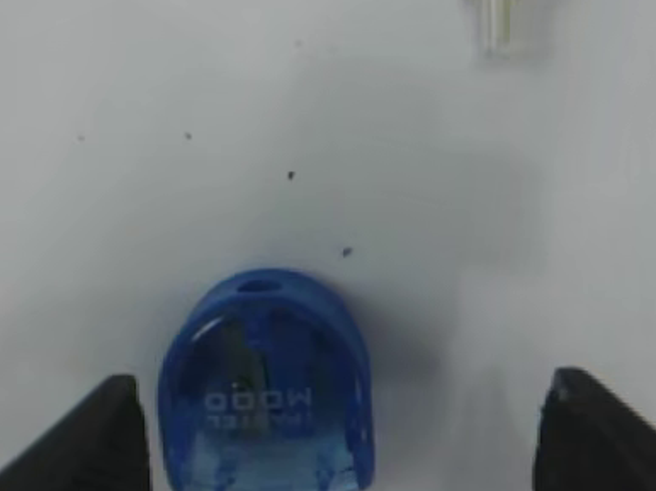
The estimated distance from the white desk near <5, 101> to the blue pencil sharpener near <271, 396> is 7.0 cm.
The camera depth at the blue pencil sharpener near <271, 396> is 13.9 cm.
Seen from the camera, the white desk near <5, 101> lies at a depth of 14.9 cm.
